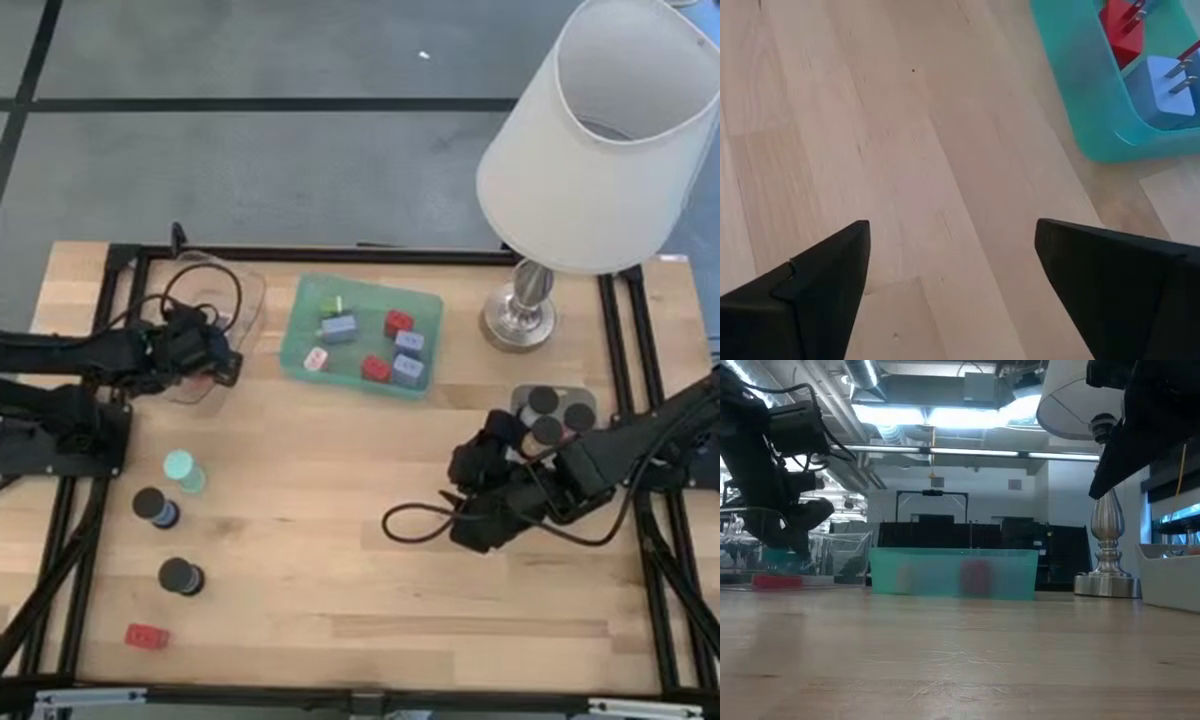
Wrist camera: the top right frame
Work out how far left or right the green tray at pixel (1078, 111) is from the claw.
10.6 centimeters to the right
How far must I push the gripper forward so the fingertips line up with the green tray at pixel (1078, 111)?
about 15.7 centimeters
